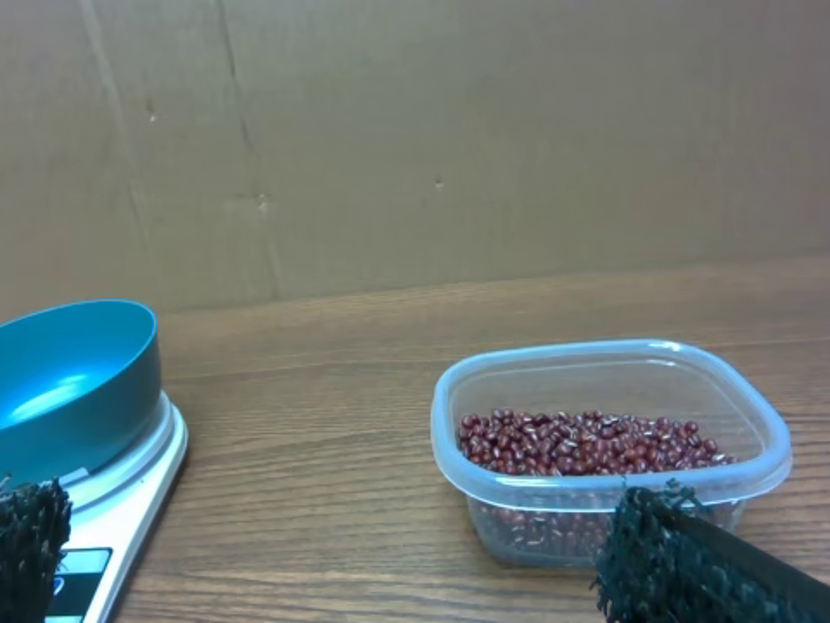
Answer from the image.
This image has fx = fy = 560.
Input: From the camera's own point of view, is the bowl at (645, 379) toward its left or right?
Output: right
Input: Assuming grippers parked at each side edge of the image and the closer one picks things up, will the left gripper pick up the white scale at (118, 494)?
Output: yes
